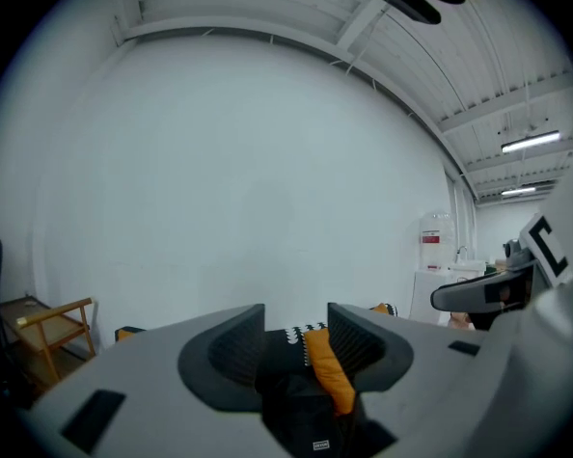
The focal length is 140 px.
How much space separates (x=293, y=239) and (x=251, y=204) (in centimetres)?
23.5

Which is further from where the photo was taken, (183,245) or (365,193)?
(365,193)

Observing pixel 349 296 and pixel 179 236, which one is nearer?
pixel 179 236

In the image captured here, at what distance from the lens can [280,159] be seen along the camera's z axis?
0.658 m

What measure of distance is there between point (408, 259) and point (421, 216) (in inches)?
17.34

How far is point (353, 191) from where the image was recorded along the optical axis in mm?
765

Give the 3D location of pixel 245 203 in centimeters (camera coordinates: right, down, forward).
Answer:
(-17.0, -10.5, 59.3)

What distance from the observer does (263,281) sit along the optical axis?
0.582 m

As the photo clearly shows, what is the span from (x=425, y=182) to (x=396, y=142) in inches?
21.02

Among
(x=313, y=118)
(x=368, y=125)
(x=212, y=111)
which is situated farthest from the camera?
(x=368, y=125)

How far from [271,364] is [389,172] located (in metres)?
1.343

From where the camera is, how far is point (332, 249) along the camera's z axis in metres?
0.688

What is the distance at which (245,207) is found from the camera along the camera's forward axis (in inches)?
23.27

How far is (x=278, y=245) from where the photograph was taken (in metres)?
0.615

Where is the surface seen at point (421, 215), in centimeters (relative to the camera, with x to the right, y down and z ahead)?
(117.0, -13.0, 98.4)

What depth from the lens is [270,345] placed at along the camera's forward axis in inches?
19.88

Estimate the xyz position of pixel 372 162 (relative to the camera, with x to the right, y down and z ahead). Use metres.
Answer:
(0.577, -0.457, 0.846)

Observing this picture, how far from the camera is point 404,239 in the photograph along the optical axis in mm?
875

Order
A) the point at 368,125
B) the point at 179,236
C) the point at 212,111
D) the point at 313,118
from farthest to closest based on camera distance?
the point at 368,125, the point at 313,118, the point at 212,111, the point at 179,236

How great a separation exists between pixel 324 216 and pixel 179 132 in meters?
0.805

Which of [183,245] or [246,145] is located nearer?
[183,245]

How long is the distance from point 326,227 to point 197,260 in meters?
0.586

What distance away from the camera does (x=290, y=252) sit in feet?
2.057
